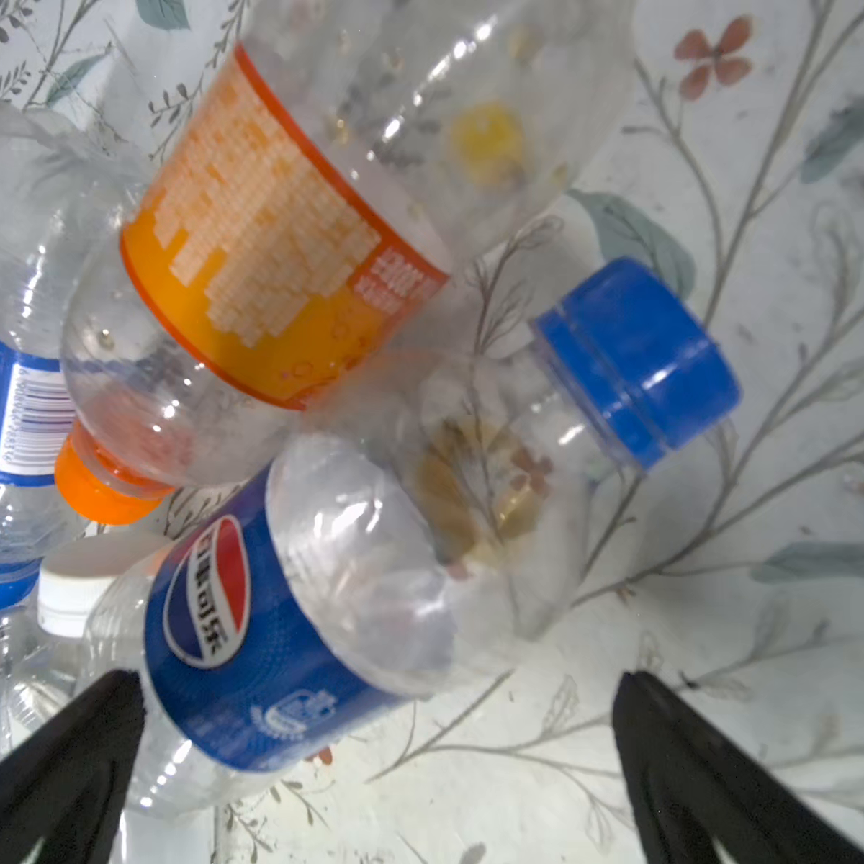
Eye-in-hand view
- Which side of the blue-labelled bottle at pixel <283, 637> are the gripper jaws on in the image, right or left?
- right
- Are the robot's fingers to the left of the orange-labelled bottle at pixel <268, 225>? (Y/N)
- N
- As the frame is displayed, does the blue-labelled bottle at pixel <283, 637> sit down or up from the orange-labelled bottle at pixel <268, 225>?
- down
